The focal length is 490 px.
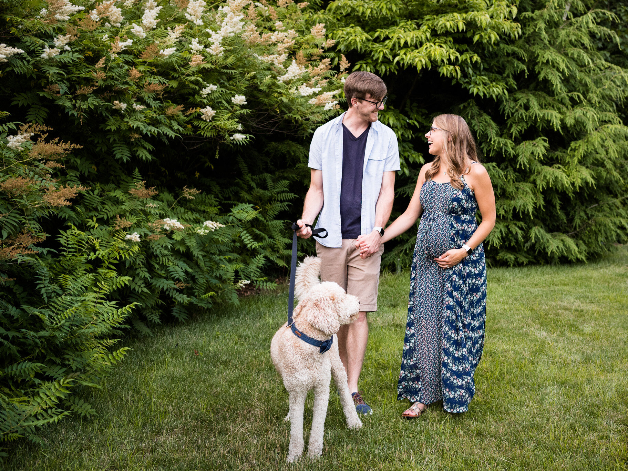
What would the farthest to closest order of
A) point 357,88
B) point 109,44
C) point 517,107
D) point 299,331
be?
point 517,107 → point 109,44 → point 357,88 → point 299,331

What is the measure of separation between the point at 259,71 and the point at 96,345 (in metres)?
3.48

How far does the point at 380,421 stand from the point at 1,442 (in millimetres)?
2409

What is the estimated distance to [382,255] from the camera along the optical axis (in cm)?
888

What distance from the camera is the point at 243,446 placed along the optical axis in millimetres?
3127

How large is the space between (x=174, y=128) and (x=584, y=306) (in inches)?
229

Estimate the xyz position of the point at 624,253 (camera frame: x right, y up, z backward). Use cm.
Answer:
(693, -39, -1084)

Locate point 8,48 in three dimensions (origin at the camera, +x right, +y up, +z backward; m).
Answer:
(-2.08, 1.27, -3.38)

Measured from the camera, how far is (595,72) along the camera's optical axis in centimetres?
960

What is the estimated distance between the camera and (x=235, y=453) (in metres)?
3.07

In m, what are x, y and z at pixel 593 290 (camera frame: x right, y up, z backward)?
(4.36, -0.86, -7.58)

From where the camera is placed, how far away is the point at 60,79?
13.4ft

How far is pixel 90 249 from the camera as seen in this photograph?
436 cm

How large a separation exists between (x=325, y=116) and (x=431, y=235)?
305 cm

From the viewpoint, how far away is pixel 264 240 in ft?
21.7

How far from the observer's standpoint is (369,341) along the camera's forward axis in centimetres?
506

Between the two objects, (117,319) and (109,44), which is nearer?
(117,319)

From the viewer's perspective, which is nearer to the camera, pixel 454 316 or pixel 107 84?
pixel 454 316

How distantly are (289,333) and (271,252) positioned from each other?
395 cm

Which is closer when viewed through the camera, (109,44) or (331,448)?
(331,448)

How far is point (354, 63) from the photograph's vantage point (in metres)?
8.16

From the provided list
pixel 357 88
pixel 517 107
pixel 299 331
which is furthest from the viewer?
pixel 517 107

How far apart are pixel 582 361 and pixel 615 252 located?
7.20 meters
